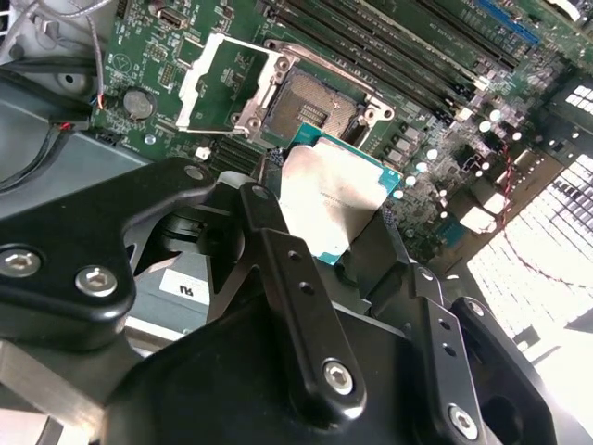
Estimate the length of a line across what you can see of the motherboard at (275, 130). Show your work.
Physical size ≈ 32.2 cm
Opposite edges: (96, 130), (534, 130)
Size in the image = 534 - 96 = 438 px
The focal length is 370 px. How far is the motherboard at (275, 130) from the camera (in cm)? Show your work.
Depth = focal length · physical size / size in the image = 370 · 32.2 / 438 = 27.2 cm
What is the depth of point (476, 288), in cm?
27.6
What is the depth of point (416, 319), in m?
0.096
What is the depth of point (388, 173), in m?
0.143
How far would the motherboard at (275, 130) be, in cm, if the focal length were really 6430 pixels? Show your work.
Depth = focal length · physical size / size in the image = 6430 · 32.2 / 438 = 472.7 cm
